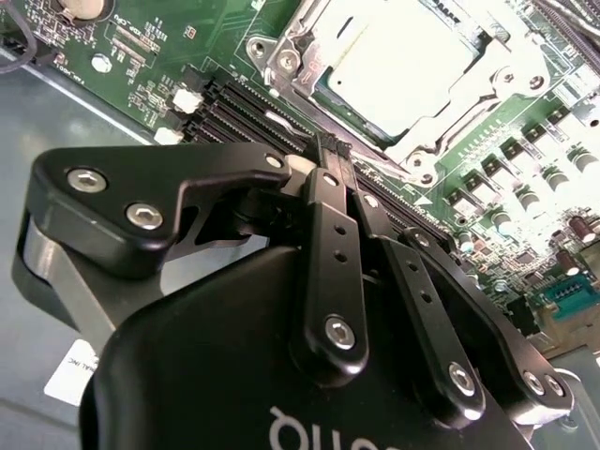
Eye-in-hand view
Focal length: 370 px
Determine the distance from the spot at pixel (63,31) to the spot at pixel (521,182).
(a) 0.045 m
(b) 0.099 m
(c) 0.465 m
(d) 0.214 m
d
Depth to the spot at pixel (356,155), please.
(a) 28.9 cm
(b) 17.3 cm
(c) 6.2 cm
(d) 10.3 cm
b
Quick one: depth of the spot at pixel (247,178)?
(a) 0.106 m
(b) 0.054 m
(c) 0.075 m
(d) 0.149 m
a
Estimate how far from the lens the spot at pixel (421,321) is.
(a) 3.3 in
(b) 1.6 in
a
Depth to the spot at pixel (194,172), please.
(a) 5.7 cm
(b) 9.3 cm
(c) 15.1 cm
b
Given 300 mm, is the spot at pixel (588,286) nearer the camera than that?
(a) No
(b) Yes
b
